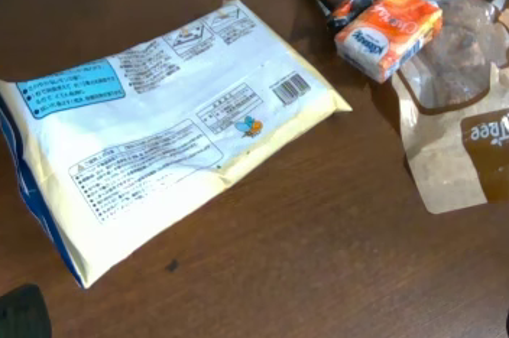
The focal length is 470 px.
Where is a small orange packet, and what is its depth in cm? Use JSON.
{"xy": [398, 25], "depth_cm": 37.6}
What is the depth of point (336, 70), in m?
0.395
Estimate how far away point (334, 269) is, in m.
0.299
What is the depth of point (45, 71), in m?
0.336
